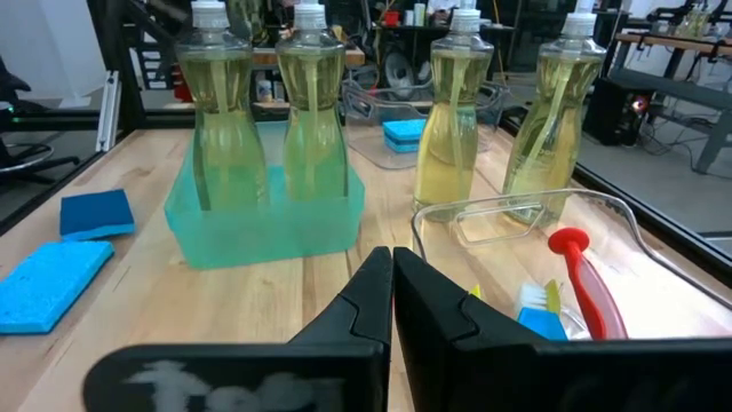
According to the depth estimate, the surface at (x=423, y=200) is 448mm from the camera.
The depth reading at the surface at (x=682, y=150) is 3216mm.
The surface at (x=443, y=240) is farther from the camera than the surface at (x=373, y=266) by 320mm.
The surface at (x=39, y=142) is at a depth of 2626mm.
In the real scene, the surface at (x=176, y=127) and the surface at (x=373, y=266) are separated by 736mm, point to point.
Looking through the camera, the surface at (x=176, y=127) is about 709mm away.
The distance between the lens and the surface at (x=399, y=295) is 89mm.
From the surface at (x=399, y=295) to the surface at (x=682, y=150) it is 4198mm.
